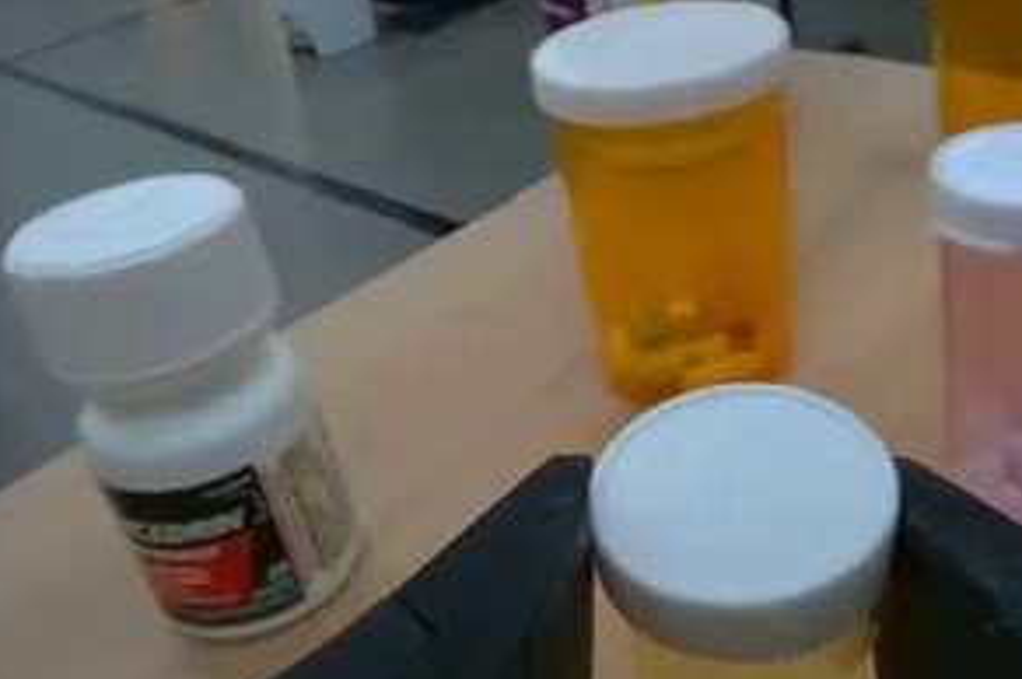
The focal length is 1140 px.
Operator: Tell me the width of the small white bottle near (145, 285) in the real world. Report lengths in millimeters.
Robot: 31mm.
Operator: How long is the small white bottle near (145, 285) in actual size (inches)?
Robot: 2.8in.
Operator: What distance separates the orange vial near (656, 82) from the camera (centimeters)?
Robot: 18.2cm.
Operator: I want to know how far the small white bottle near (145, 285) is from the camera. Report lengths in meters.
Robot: 0.150m.
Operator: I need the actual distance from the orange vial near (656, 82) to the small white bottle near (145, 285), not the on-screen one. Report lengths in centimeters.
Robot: 8.3cm.
